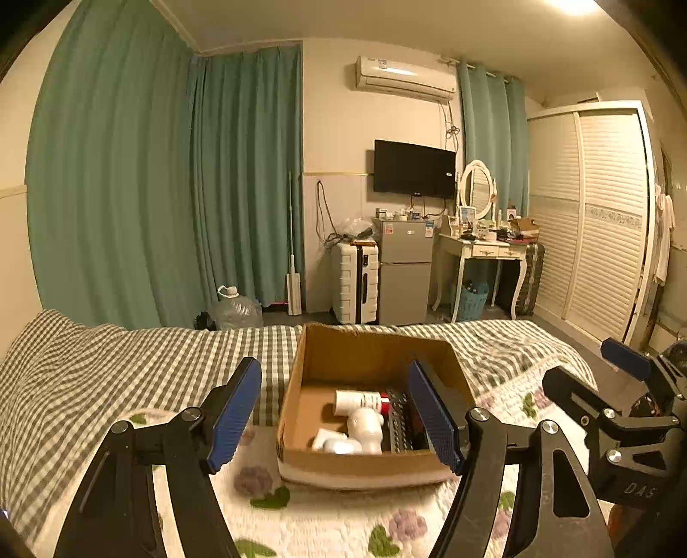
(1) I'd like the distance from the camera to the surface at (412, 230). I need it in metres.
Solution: 1.760
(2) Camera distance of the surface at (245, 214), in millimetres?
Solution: 2011
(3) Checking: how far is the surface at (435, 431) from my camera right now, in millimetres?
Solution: 80
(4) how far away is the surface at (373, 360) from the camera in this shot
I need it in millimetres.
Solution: 385
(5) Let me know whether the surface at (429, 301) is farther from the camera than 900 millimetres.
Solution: Yep.
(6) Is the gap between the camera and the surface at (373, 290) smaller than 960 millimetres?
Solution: Nope.
